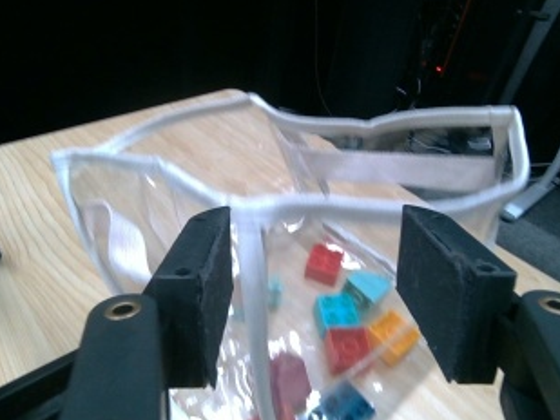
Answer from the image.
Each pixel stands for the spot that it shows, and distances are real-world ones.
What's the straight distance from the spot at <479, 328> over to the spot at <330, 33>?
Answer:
Roughly 179 centimetres.
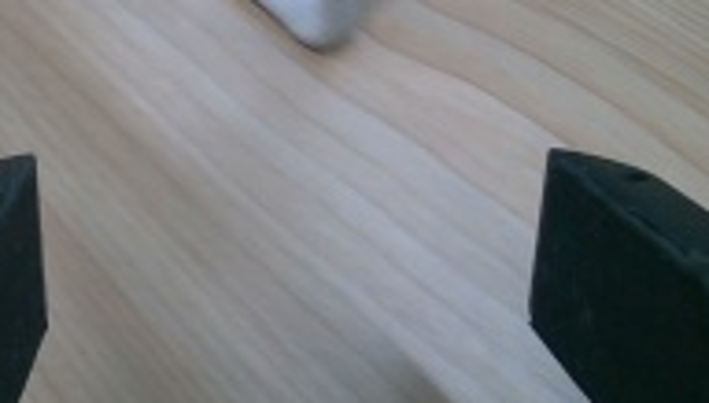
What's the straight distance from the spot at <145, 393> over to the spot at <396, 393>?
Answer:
Roughly 4 centimetres.
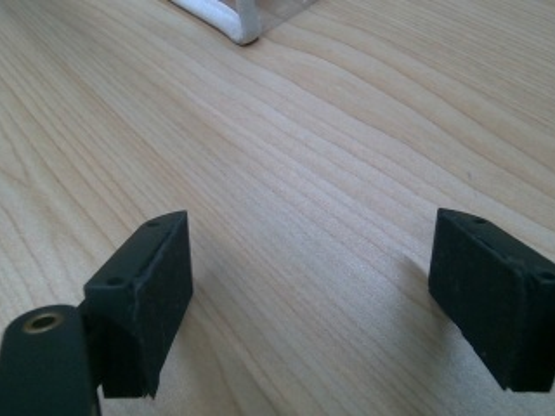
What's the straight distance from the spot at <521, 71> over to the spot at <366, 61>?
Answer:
Roughly 6 centimetres.
